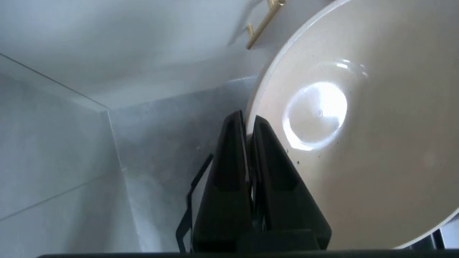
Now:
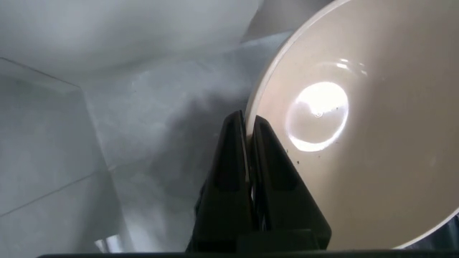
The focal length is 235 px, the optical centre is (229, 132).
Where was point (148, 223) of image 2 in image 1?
[149, 214]
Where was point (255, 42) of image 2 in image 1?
[237, 79]
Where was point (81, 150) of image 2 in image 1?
[105, 154]
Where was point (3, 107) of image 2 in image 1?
[73, 123]
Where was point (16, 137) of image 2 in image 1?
[78, 142]
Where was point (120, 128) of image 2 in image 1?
[132, 139]
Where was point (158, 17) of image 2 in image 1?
[176, 78]
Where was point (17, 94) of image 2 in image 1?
[78, 115]
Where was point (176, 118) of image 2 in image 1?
[175, 133]
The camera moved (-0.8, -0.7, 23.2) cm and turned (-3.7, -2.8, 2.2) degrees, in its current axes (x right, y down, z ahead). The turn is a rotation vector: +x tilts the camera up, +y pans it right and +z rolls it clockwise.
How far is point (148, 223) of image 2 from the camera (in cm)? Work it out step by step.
Match in image 1: (149, 214)
Lens distortion: small
Without the rotation = (149, 214) rotated by (3.7, 2.8, -2.2) degrees = (166, 199)
Shift in y = 199 − 223 = -24 px
Pixels from centre = 199 − 132 = 67 px
Depth = (focal length × move down − pixels from centre × move ahead) / shift = (235 × (-0.7) − 67 × 23.2) / (-24) = (-164.5 − 1554.4) / (-24) = -1718.9 / (-24) = 71.6 cm
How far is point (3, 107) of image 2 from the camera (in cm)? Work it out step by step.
Match in image 1: (73, 123)
Lens distortion: small
Without the rotation = (73, 123) rotated by (3.7, 2.8, -2.2) degrees = (88, 114)
Shift in x = 88 − 3 = 85 px
Pixels from centre = 88 − 229 = -141 px
Depth = (focal length × move right − pixels from centre × move ahead) / shift = (235 × (-0.8) − (-141) × 23.2) / 85 = (-188 − (-3271.2)) / 85 = 3083.2 / 85 = 36.3 cm
